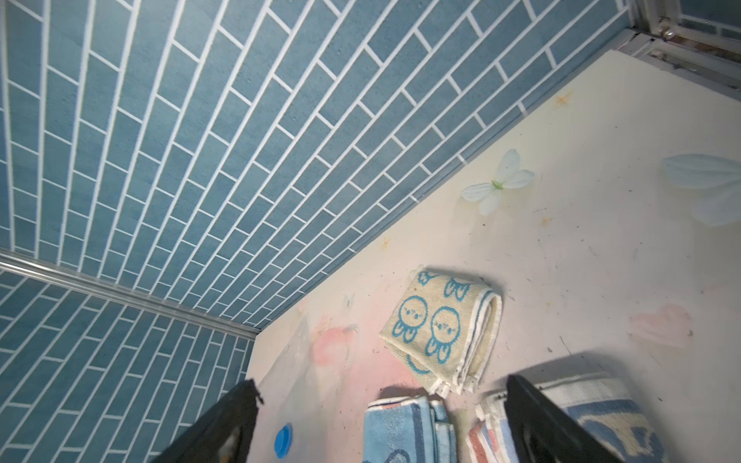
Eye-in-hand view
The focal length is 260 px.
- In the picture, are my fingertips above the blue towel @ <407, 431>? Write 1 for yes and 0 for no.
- 1
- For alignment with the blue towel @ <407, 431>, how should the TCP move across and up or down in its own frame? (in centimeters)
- right: 4.0 centimeters, then down: 25.6 centimeters
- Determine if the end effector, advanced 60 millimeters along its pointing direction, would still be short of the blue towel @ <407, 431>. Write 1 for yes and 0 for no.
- 1
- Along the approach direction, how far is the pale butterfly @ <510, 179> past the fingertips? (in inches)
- 13.5 inches
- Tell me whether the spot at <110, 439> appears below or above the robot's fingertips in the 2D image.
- below
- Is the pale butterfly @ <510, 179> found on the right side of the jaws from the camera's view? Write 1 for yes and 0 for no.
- 1
